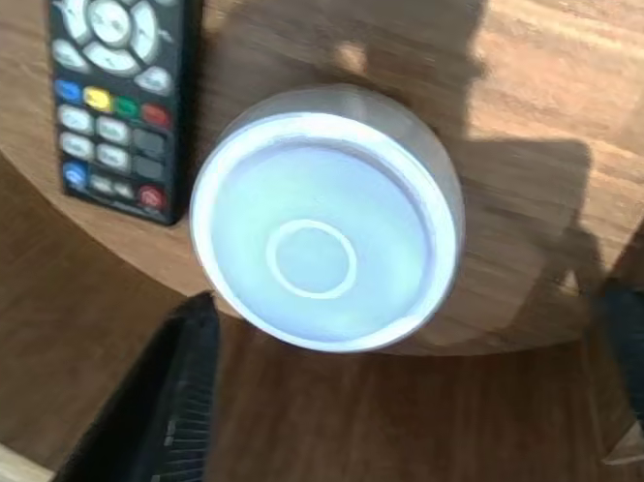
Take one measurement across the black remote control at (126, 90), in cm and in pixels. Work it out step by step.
Physical size ~ 5.1 cm
Opposite edges: (53, 90), (192, 90)
Size in pixels = 192 - 53 = 139 px
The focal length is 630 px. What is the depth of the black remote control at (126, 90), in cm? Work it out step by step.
Depth = focal length * physical size / size in pixels = 630 * 5.1 / 139 = 23.1 cm
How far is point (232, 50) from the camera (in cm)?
21.8
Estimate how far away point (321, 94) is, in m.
0.184
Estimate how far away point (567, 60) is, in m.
0.194
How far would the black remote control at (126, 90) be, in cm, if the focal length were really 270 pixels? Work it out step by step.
Depth = focal length * physical size / size in pixels = 270 * 5.1 / 139 = 9.9 cm
